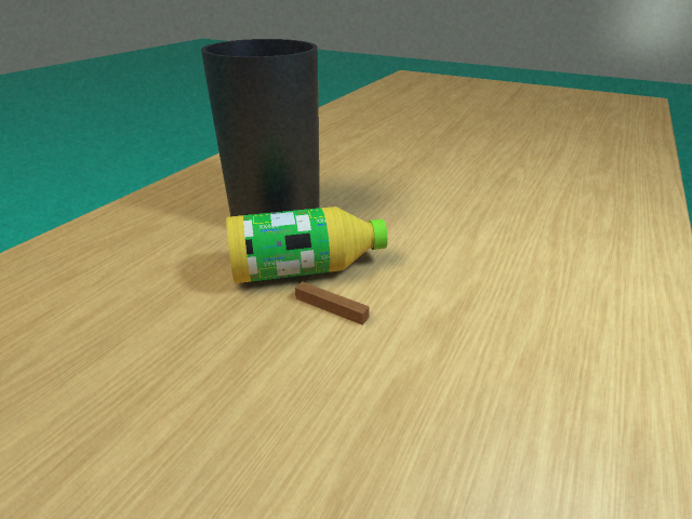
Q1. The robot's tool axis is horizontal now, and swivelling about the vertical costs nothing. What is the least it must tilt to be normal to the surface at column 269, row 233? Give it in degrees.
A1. 54

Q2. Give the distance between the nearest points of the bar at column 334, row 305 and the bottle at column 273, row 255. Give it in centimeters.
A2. 1.1

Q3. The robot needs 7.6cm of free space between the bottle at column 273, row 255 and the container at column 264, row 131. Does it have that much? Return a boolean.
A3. False

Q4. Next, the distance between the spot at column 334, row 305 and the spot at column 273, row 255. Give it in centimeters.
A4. 7.2

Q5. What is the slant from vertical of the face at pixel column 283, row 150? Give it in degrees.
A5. 1

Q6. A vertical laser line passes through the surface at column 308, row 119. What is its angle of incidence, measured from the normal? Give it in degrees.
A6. 89

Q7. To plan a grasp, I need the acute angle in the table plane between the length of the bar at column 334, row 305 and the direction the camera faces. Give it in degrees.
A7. 59

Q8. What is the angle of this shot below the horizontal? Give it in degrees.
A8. 33

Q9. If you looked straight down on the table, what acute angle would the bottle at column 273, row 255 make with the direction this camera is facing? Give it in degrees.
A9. 78

